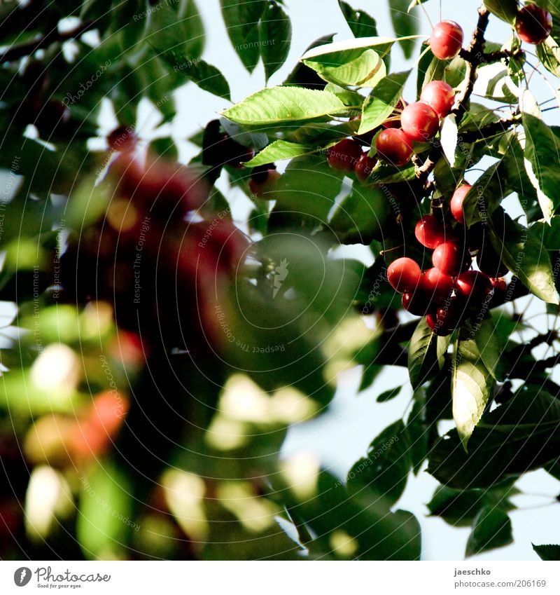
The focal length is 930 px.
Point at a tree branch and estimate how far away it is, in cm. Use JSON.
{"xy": [472, 61], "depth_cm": 48.3}
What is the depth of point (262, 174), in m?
0.676
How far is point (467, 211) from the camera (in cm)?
49.9
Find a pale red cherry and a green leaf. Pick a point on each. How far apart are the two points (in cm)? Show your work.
Pale red cherry: at (533, 24), depth ≈ 47.4 cm
Green leaf: at (284, 106), depth ≈ 51.1 cm
Difference in the image plane ≈ 13.2 cm
Depth difference = 51.1 - 47.4 = 3.7 cm
Distance = √(difference in the image plane² + depth difference²) = √(13.2² + 3.7²) = 13.7 cm
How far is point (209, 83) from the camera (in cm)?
66.1
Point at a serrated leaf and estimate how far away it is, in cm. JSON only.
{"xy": [468, 385], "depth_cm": 56.5}
